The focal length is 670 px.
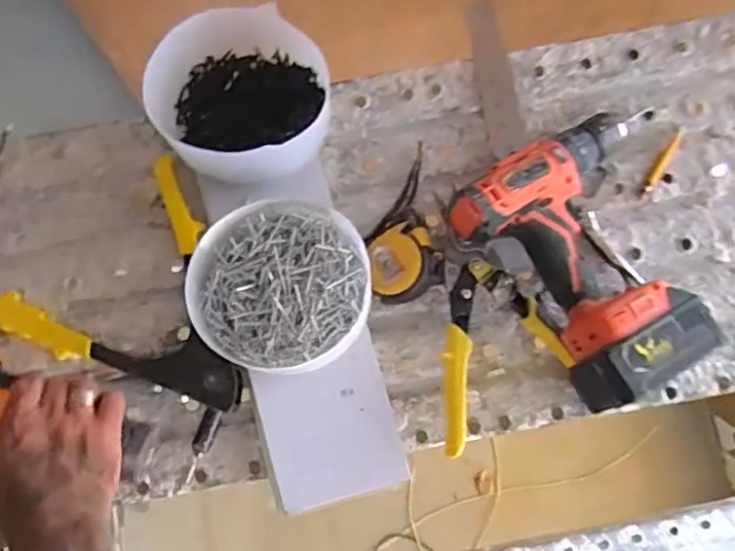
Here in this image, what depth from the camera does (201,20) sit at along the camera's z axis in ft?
1.922

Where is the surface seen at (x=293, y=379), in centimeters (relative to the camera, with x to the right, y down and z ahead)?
(-6.7, 9.5, 60.7)

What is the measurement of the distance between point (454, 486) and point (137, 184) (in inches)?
71.07

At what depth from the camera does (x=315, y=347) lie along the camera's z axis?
1.908 ft

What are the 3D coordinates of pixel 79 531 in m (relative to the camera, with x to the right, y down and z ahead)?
(-0.196, 0.174, 0.453)

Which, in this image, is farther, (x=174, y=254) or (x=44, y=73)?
(x=44, y=73)

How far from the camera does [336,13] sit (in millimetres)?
873

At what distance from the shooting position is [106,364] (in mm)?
629

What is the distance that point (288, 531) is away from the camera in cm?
224.4

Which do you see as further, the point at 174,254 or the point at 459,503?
the point at 459,503

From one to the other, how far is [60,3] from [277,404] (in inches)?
23.08

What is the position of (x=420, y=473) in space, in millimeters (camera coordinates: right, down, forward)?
(177, 660, 2219)

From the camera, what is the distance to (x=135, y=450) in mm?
529

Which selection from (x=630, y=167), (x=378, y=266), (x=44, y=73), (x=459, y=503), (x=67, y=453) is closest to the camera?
(x=67, y=453)

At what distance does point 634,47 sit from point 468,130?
19.0cm

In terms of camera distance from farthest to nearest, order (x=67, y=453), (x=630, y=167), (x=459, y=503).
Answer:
(x=459, y=503), (x=630, y=167), (x=67, y=453)

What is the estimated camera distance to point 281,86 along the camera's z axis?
63.3cm

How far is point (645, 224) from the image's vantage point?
2.154ft

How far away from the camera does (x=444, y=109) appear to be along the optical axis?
26.93 inches

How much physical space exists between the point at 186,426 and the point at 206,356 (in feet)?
0.240

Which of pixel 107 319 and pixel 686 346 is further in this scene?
pixel 107 319

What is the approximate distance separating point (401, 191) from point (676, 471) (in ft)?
6.436

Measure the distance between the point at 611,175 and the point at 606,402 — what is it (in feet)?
0.761
